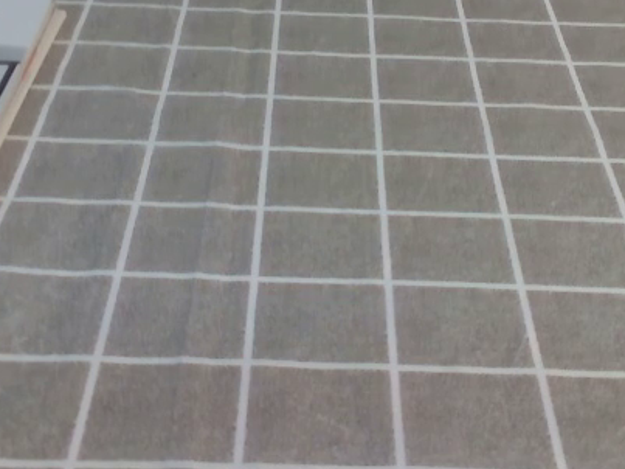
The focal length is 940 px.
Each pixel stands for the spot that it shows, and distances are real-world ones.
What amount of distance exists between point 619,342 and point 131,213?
0.591 ft

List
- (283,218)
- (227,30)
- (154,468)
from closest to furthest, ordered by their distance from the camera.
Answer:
1. (154,468)
2. (283,218)
3. (227,30)

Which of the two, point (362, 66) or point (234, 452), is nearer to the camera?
point (234, 452)

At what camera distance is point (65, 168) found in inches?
14.62

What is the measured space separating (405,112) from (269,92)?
0.061 metres

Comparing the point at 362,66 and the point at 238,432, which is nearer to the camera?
the point at 238,432

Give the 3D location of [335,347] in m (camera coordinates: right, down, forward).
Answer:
(0.008, 0.037, 0.309)

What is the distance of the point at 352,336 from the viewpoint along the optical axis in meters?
0.313

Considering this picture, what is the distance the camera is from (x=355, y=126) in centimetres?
39.9

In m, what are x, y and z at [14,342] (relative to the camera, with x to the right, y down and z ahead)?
(-0.095, 0.034, 0.307)

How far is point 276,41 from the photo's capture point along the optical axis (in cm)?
44.6

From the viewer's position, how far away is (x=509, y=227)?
35.6 centimetres

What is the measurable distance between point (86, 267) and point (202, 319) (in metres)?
0.048

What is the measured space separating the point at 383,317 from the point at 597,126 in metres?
0.152

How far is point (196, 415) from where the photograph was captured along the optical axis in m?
0.288

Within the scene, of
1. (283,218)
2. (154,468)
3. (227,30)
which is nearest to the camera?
(154,468)

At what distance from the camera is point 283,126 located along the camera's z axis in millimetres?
397

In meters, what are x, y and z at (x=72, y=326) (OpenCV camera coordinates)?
(-0.079, 0.030, 0.312)

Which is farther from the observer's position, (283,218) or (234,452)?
(283,218)

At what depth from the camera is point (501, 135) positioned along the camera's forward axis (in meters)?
0.398

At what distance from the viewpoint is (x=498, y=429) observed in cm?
28.8

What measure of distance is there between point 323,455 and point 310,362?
0.035 meters

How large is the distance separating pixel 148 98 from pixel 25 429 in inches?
6.72
